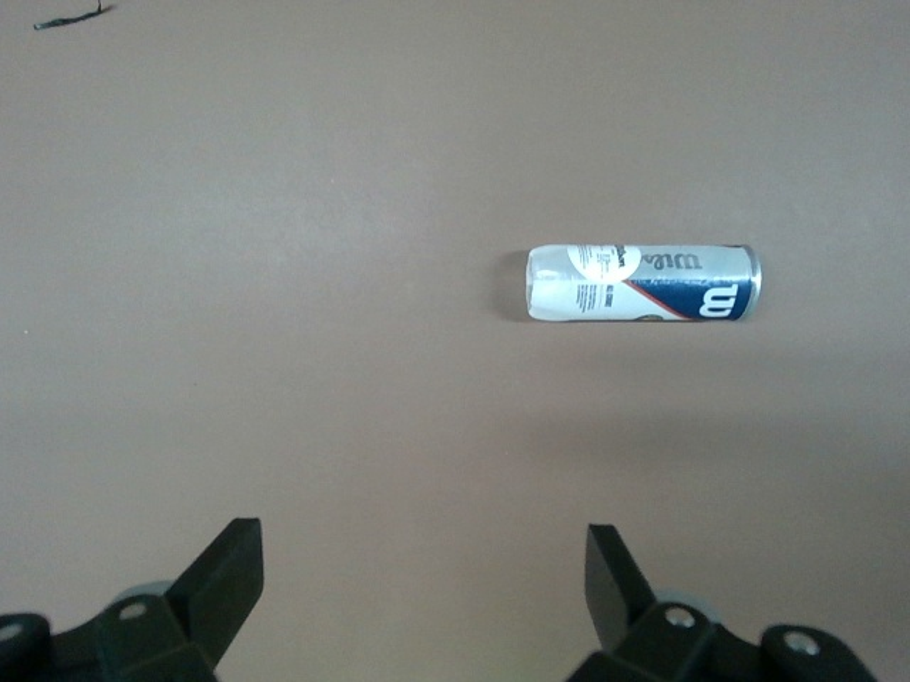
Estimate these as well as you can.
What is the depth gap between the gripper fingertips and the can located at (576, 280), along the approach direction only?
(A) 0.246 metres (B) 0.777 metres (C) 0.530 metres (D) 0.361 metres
D
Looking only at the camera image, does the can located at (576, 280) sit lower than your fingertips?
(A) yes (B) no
B
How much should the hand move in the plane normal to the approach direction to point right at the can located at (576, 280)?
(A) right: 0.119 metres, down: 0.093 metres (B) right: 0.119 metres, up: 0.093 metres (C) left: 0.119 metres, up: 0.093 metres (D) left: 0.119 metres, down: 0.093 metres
B
